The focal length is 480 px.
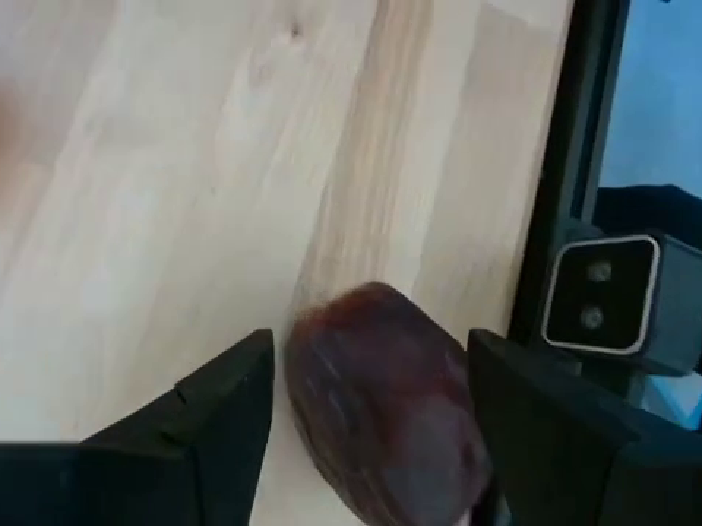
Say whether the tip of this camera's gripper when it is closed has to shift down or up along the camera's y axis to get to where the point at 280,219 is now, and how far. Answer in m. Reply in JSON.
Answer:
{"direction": "up", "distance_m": 0.037}

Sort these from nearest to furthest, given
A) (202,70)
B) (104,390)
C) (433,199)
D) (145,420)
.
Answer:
(145,420), (104,390), (202,70), (433,199)

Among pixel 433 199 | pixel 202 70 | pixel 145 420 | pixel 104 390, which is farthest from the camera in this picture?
pixel 433 199

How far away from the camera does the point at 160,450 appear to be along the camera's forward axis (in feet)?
0.181

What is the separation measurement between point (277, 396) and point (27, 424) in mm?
86

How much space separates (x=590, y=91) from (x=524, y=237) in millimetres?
85

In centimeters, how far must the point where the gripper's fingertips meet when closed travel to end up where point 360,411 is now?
3.6

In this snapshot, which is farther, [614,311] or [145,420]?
[614,311]

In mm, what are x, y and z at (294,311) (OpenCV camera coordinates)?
(-23, 20, 187)

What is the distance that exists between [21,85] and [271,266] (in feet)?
0.362

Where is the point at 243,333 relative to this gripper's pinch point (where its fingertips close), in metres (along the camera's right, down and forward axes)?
(-0.045, 0.007, 0.069)

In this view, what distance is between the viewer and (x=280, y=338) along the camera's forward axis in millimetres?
184

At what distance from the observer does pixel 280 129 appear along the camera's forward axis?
0.193 metres

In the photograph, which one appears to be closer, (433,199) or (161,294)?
(161,294)

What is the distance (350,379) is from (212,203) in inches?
3.44

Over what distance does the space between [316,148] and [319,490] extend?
13.8 cm

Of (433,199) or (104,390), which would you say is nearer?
(104,390)

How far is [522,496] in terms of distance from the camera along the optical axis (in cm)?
8.3

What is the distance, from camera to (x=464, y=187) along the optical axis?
0.221 metres

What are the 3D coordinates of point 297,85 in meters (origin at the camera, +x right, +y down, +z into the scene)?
(-0.023, -0.074, 0.197)

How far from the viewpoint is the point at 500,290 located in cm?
22.3

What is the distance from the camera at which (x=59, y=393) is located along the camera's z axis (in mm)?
155

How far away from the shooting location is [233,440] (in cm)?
7.3

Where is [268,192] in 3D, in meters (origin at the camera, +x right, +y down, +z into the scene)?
(-0.033, -0.028, 0.188)

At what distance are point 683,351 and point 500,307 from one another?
0.230 ft

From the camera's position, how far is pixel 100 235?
0.540 feet

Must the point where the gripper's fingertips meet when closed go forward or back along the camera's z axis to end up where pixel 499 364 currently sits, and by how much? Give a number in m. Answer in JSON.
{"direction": "back", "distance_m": 0.020}
